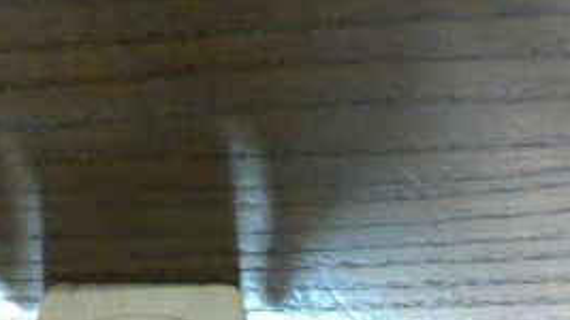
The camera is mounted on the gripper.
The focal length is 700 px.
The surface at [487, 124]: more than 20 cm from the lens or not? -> no
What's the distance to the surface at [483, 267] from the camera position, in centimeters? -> 11.1 cm
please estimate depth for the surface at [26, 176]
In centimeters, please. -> 9.3 cm
